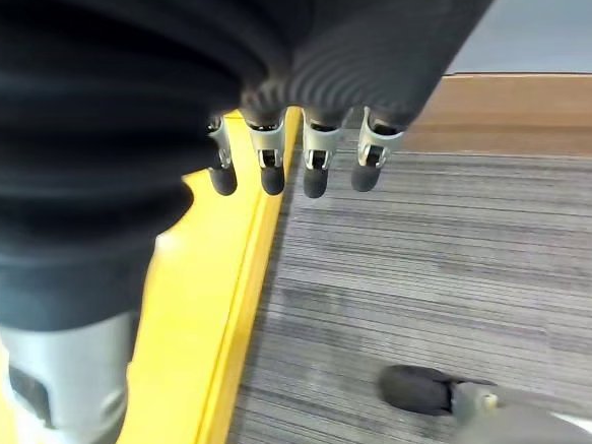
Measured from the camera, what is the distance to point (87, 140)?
47mm

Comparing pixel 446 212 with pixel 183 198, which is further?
pixel 446 212

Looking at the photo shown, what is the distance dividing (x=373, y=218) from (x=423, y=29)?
0.608 meters

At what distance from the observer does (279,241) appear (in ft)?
2.257

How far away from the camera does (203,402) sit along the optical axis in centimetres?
41.3

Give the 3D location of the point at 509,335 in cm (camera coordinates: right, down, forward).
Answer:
(35.1, 18.8, 54.5)

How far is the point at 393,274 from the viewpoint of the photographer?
24.27 inches

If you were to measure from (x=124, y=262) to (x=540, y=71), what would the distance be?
24.87 inches

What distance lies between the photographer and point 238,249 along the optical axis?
0.478 metres

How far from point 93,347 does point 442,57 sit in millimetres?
102

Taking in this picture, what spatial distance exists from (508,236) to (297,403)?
0.485m

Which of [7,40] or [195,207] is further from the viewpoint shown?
[195,207]

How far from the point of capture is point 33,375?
0.063 metres

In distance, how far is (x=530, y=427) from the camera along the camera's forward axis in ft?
0.735

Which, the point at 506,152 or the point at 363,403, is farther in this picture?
the point at 506,152

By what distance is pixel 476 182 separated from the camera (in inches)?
25.47

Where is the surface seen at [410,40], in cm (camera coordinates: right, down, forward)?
(2.5, -4.0, 7.3)

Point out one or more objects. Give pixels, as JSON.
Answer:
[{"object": "grey striped carpet", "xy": [447, 275]}]
